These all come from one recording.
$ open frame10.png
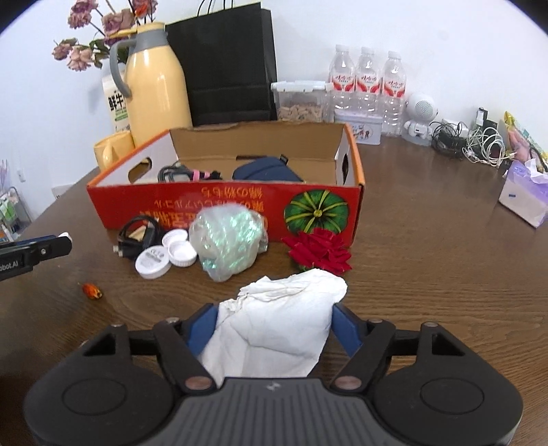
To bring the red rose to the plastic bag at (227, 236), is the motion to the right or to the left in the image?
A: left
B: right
A
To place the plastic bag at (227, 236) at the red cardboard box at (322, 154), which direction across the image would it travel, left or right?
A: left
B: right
B
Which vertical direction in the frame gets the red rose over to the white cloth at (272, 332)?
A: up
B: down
B
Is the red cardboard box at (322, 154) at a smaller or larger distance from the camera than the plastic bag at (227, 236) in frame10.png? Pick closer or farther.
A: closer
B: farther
B
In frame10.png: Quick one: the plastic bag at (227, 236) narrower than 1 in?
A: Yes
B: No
B
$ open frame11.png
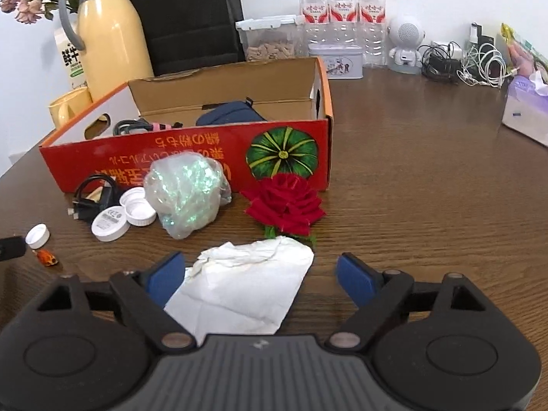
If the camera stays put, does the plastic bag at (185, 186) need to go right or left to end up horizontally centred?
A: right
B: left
A
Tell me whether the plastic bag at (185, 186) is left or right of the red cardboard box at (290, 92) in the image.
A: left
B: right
A
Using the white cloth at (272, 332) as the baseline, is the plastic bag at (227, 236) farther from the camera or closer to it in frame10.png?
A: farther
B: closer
A
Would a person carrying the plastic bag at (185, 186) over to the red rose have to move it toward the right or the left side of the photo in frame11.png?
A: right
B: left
A
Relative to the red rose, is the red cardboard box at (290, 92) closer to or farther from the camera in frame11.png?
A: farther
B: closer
A
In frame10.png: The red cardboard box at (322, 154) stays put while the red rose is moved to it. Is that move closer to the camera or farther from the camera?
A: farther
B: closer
A
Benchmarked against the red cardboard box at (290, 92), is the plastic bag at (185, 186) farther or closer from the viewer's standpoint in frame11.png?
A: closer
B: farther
A
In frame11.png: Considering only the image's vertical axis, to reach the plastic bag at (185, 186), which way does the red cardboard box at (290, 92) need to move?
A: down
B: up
A
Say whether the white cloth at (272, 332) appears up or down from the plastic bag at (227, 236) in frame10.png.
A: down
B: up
A
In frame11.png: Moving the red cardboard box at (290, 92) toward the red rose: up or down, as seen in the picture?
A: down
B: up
A
